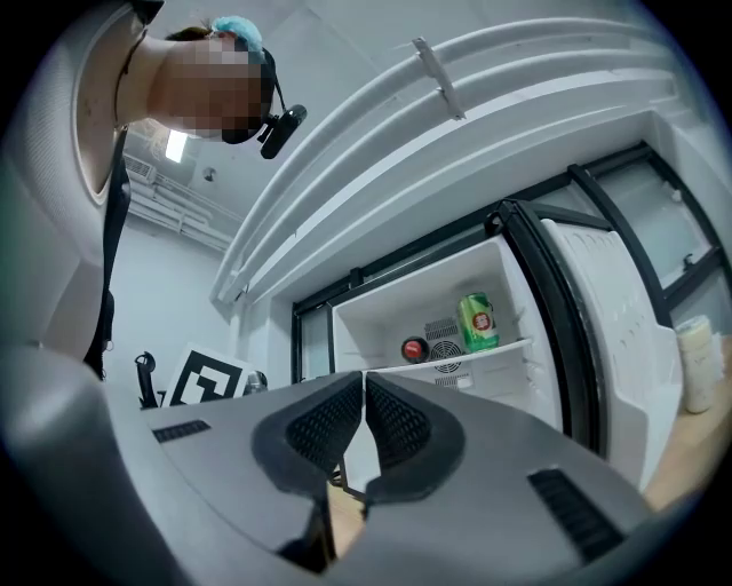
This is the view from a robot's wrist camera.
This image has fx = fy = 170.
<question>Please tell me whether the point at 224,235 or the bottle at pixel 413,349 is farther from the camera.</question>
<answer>Looks like the point at 224,235.</answer>
